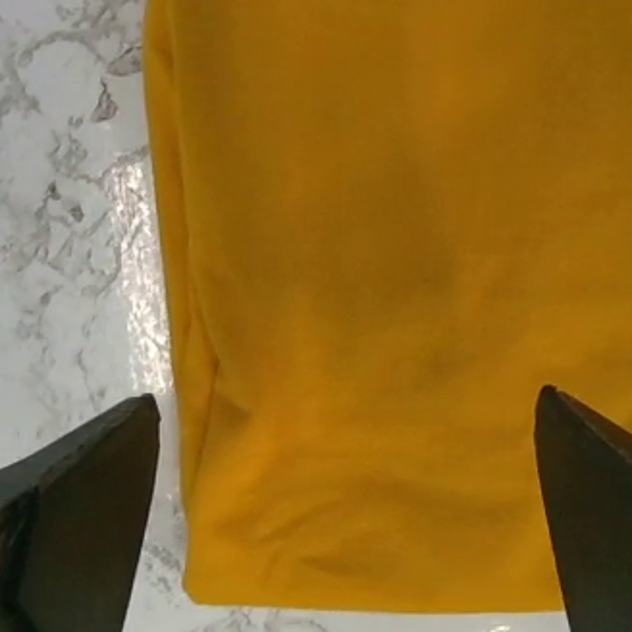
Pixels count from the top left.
Prompt: Going 6.1 centimetres along the direction the fingers point: short of the cloth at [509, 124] still?
Response: yep

Prompt: Left or right of the claw is the cloth?
Response: right

